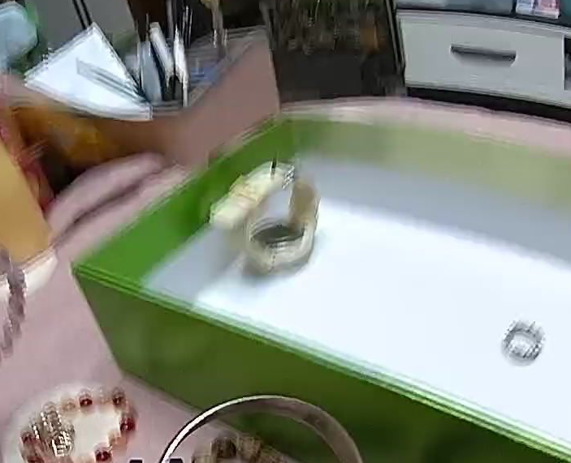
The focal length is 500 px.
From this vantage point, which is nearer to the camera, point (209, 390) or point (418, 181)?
point (209, 390)

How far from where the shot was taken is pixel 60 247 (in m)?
0.392

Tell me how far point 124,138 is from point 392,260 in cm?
29.8

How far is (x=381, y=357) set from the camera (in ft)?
0.796

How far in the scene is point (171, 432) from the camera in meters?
0.217

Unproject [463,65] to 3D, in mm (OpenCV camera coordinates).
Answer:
(660, -617, 1666)

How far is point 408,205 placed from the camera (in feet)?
1.118

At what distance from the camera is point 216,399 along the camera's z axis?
0.671 ft

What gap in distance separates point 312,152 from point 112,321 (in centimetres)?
19.8

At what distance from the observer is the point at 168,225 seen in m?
0.271

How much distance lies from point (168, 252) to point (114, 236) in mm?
40

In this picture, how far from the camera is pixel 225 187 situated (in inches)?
12.07

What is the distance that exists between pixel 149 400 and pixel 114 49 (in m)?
0.469

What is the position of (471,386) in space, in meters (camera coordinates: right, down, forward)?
(0.092, 0.067, 0.220)

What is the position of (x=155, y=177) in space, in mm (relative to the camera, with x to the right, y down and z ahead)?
(-122, -54, 472)

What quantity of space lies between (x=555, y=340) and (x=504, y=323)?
0.102ft

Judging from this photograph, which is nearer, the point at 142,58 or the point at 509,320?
the point at 509,320

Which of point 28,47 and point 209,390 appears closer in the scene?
point 209,390

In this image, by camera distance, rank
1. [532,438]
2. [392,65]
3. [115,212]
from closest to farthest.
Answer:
1. [532,438]
2. [115,212]
3. [392,65]

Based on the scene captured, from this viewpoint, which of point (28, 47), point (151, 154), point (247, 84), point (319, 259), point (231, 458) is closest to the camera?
point (231, 458)

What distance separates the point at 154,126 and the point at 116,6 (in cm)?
243.7

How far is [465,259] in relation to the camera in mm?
305

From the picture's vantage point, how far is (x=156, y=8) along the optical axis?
101.52 inches
